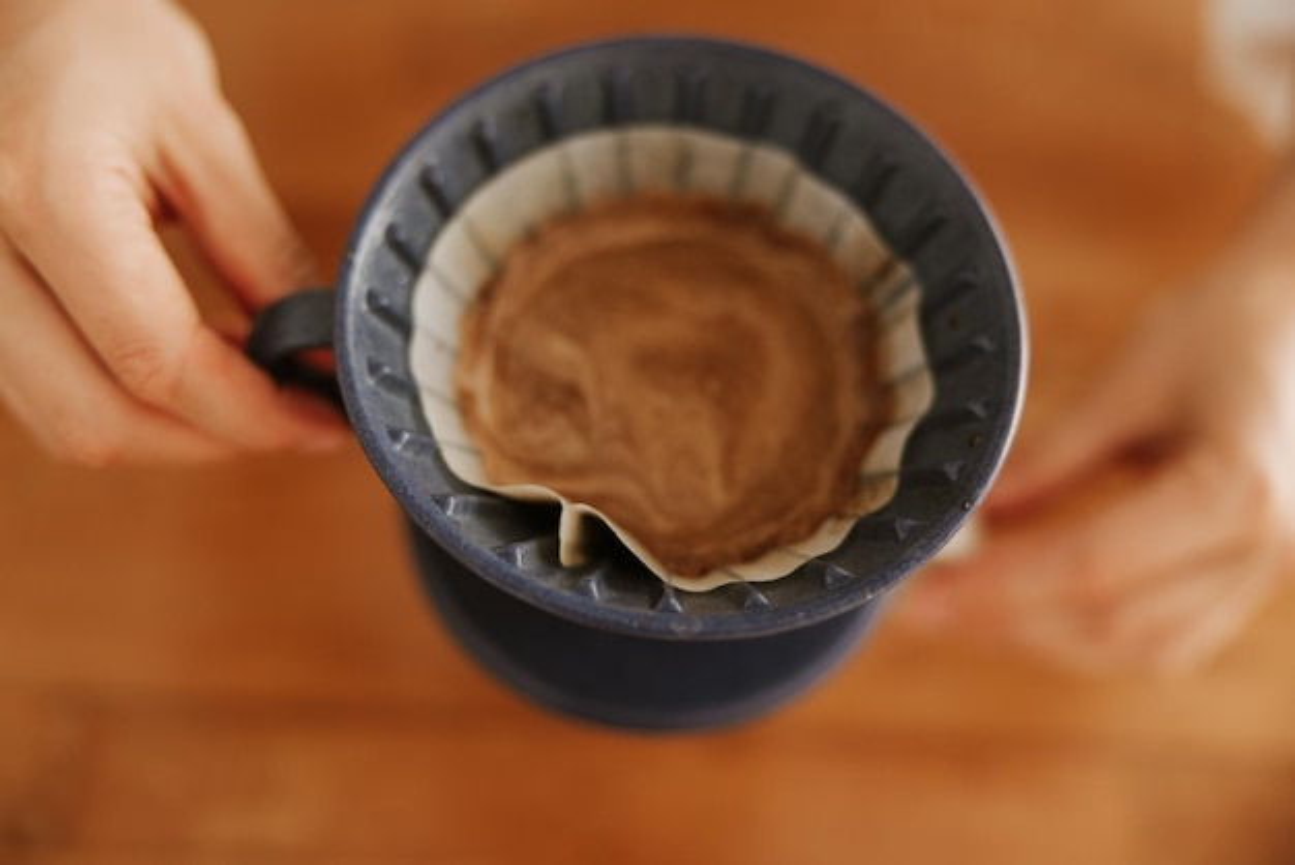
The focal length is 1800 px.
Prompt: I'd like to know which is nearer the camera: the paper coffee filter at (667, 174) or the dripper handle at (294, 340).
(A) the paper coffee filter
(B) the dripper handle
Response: B

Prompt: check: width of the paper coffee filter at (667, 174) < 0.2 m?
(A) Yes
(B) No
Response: A

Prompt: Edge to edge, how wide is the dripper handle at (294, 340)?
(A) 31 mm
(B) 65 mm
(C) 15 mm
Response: C

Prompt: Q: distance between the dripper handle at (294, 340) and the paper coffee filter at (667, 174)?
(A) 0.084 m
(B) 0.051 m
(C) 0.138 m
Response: A

